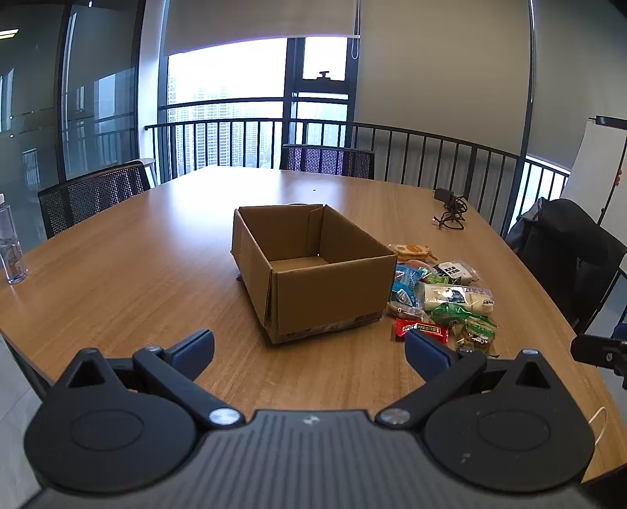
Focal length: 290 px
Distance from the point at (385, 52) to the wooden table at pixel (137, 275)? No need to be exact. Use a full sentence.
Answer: From the wooden table at pixel (137, 275) to the point at (385, 52) it is 81 inches.
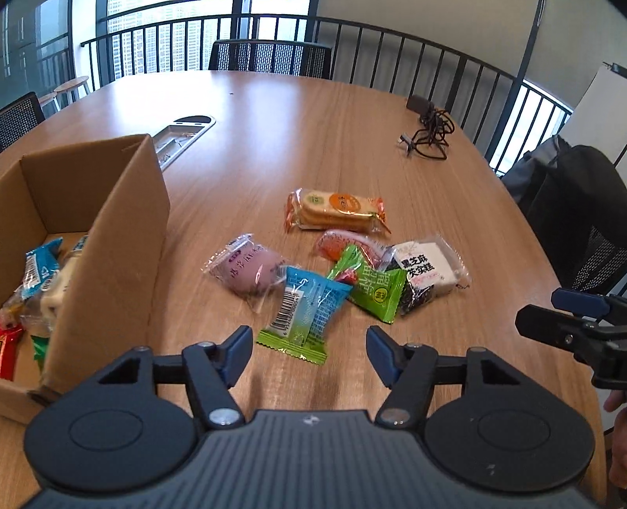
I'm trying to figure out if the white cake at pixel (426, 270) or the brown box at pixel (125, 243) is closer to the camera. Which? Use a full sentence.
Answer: Of the two, the white cake at pixel (426, 270) and the brown box at pixel (125, 243), the one nearest the camera is the brown box.
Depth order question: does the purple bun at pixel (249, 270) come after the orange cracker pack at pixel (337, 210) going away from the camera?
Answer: no
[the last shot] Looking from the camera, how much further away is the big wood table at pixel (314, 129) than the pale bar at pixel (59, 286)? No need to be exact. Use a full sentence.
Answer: The distance from the camera to the big wood table at pixel (314, 129) exceeds that to the pale bar at pixel (59, 286) by 13 inches.
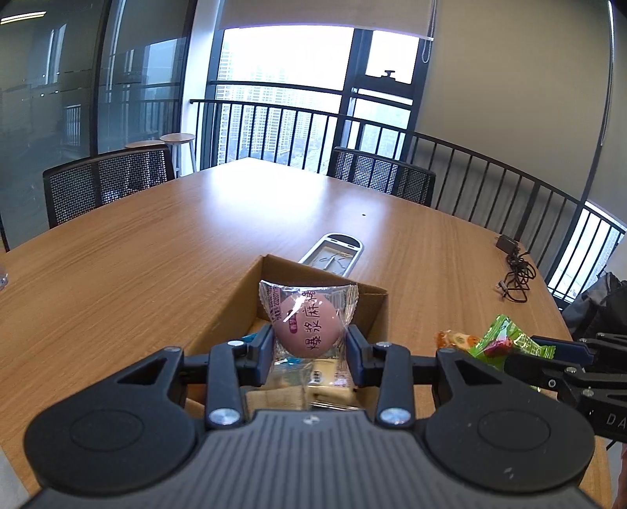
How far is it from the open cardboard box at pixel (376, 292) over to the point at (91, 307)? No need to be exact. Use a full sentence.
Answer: Taking depth into account, the open cardboard box at pixel (376, 292) and the point at (91, 307) are 16 inches apart.
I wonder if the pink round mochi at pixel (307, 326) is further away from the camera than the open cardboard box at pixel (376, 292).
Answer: no
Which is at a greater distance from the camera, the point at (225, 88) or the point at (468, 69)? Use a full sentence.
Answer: Of the point at (225, 88) and the point at (468, 69), the one with the larger depth is the point at (225, 88).
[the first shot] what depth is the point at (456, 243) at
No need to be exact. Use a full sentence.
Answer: The point at (456, 243) is at a depth of 26 inches.
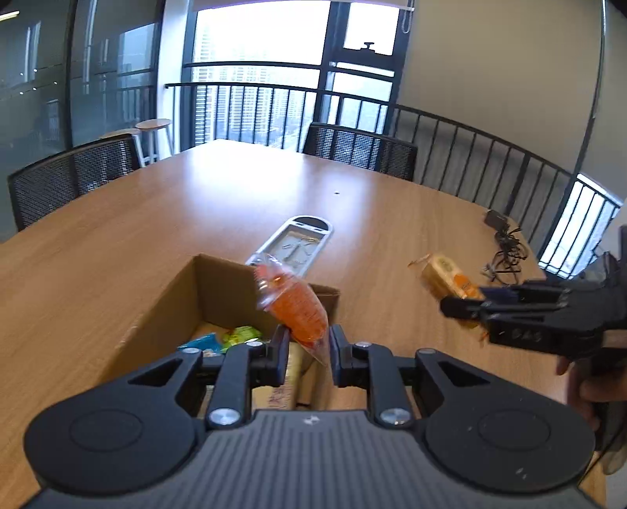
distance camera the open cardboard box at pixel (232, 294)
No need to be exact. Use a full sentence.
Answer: The range from the camera to the open cardboard box at pixel (232, 294) is 12 inches.
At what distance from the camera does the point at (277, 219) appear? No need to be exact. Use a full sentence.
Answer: Looking through the camera, the point at (277, 219) is about 23 inches away.
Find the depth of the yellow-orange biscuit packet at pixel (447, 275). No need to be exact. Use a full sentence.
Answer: The yellow-orange biscuit packet at pixel (447, 275) appears at a camera distance of 9 inches.
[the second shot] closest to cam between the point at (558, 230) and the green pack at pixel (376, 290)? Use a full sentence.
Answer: Out of the point at (558, 230) and the green pack at pixel (376, 290), closest to the camera is the green pack at pixel (376, 290).
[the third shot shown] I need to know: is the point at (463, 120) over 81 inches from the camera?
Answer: no
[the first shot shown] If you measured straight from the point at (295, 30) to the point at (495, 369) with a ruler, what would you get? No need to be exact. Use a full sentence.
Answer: The point at (295, 30) and the point at (495, 369) sit about 93 inches from each other.
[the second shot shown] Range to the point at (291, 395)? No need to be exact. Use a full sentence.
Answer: The camera's distance to the point at (291, 395) comes out to 7 inches.
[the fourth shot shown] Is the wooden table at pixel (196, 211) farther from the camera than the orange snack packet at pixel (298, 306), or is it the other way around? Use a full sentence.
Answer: Of the wooden table at pixel (196, 211) and the orange snack packet at pixel (298, 306), the one sitting further away is the wooden table.
